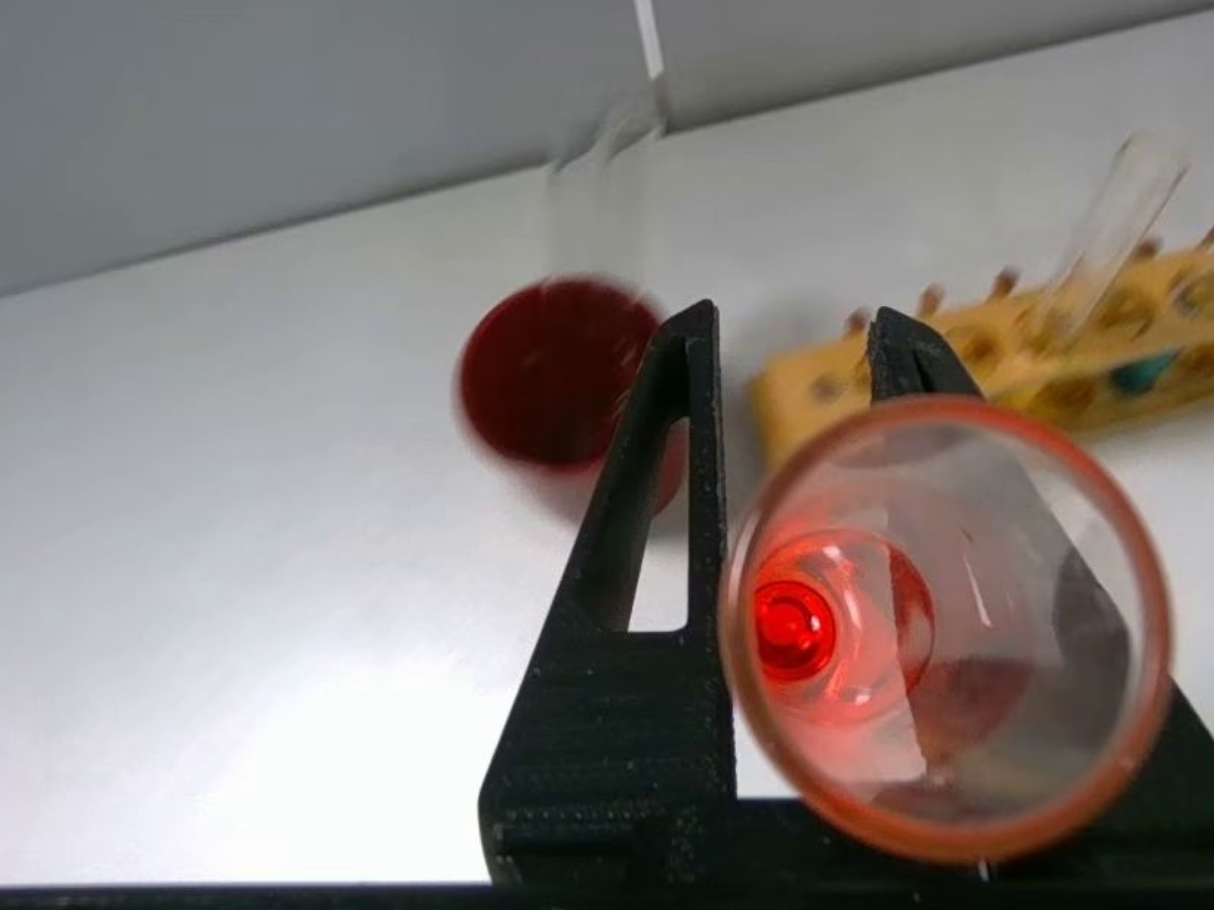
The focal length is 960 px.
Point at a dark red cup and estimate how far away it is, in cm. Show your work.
Position in the image: (561, 338)
Endpoints: (509, 466), (585, 278)
Apparent span = √((585 − 509)² + (466 − 278)²) = 203 px
Actual span ≈ 7.9 cm
Distance = focal length × actual span ÷ apparent span = 960 × 7.9 ÷ 203 = 37.4 cm
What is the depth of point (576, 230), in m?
0.489
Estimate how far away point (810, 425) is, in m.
0.336
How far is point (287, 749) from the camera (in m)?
0.391
